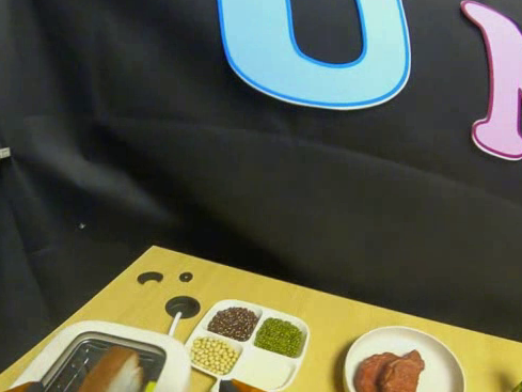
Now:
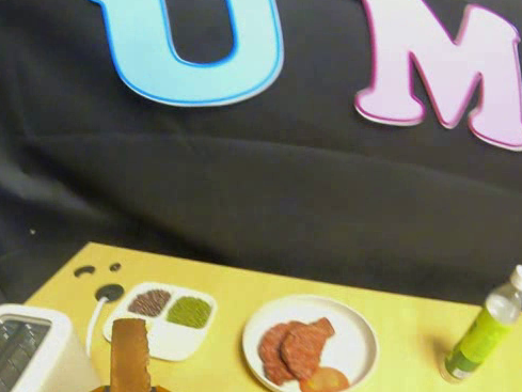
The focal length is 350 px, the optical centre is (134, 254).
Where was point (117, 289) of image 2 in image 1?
[191, 303]
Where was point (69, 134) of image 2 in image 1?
[153, 119]
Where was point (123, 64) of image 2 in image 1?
[234, 50]
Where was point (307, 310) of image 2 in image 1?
[400, 342]
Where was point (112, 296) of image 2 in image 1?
[186, 310]
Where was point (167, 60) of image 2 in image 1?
[287, 52]
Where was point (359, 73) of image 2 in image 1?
[478, 100]
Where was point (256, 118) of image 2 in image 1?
[372, 130]
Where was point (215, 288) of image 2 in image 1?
[301, 312]
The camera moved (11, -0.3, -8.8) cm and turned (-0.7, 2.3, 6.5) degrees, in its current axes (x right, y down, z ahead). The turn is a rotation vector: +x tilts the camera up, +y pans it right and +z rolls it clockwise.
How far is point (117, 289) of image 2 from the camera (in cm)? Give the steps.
Match in image 1: (191, 303)
Lens distortion: too large to triangulate
Depth by eye ~ 63.1 cm
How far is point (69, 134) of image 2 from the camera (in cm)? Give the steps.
Match in image 1: (153, 119)
Lens distortion: too large to triangulate
Depth by eye ~ 66.7 cm
